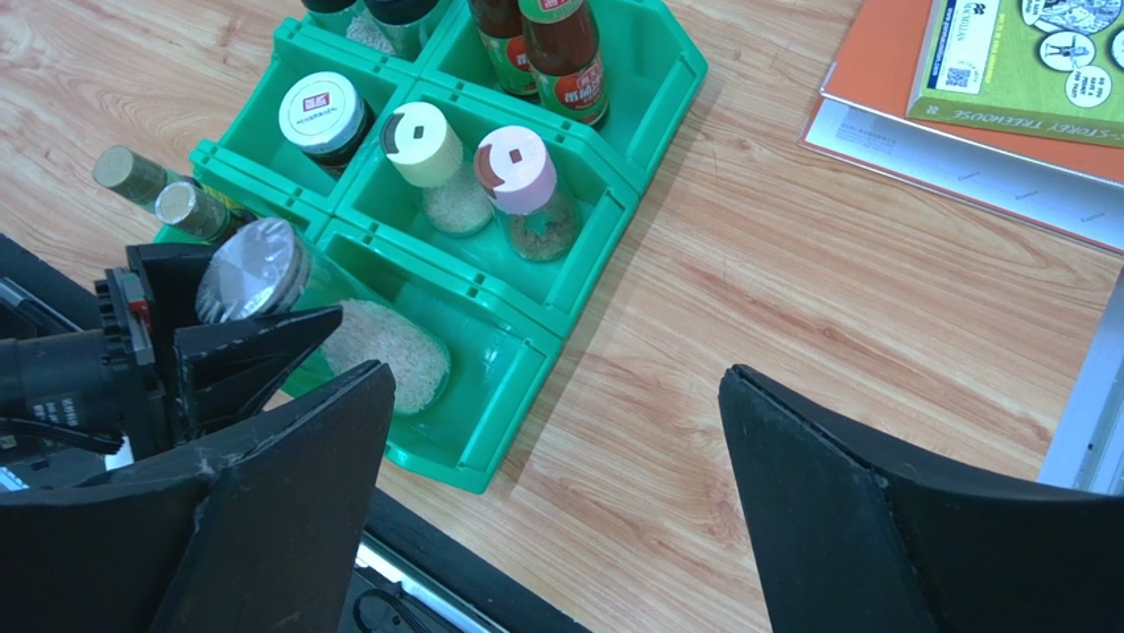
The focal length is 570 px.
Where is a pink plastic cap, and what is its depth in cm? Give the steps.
Location: (516, 174)
Edges: (496, 131), (536, 210)
Size in the image = sqrt((536 - 496)^2 + (210 - 131)^2) = 89 px
Real size: about 5.5 cm
Depth = focal length * real size / size in the image = 570 * 5.5 / 89 = 35.2 cm
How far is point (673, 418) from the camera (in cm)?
40.3
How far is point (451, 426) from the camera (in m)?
0.425
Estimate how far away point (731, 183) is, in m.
0.440
